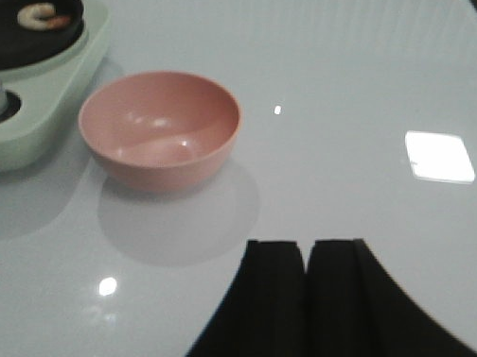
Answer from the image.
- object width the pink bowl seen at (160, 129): 12.4 cm
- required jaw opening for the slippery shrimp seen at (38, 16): 5.1 cm
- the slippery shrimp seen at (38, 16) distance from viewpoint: 49.3 cm
